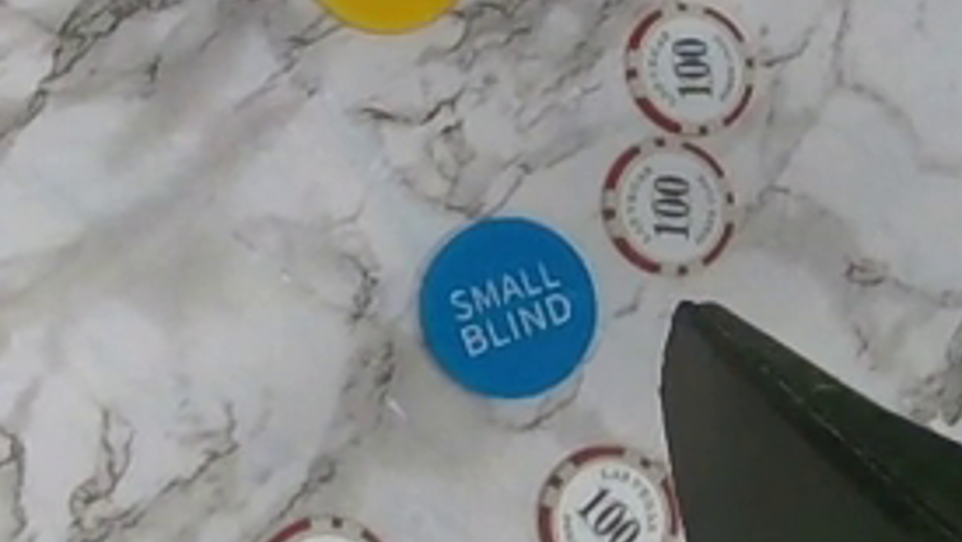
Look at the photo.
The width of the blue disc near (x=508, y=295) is 5.0 cm.
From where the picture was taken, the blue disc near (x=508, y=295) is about 38.2 cm away.
